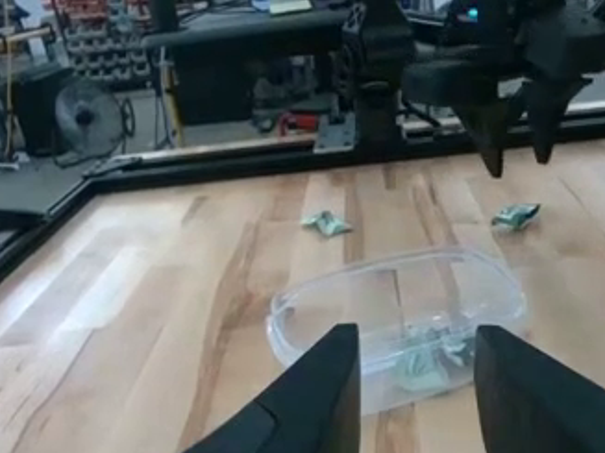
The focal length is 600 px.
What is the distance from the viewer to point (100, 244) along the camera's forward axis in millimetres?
607

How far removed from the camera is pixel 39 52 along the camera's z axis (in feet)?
11.94

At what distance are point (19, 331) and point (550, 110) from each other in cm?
44.8

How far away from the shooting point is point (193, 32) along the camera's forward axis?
1.05 m

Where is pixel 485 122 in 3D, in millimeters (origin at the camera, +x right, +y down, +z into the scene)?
(147, -83, 469)

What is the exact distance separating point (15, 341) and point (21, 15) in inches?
143.12

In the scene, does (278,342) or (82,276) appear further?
(82,276)

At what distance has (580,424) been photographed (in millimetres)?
65

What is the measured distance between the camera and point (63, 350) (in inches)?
17.32

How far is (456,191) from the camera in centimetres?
60.1

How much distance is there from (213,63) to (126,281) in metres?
0.65

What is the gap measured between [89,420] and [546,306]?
30.2 cm

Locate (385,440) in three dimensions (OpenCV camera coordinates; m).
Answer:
(0.045, 0.116, 0.316)

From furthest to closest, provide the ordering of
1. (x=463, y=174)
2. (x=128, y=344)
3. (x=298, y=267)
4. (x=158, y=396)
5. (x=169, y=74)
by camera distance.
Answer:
(x=169, y=74)
(x=463, y=174)
(x=298, y=267)
(x=128, y=344)
(x=158, y=396)

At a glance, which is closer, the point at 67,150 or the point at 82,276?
the point at 82,276

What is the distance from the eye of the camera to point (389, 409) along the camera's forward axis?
0.34m

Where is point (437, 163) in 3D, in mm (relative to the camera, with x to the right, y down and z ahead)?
(157, -72, 681)

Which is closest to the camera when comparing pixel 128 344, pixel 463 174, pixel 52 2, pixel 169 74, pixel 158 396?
pixel 158 396

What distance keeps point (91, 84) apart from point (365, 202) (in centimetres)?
308.8

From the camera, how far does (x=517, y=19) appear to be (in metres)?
0.43

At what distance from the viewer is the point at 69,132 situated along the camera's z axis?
3361 mm

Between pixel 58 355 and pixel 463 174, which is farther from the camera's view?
pixel 463 174
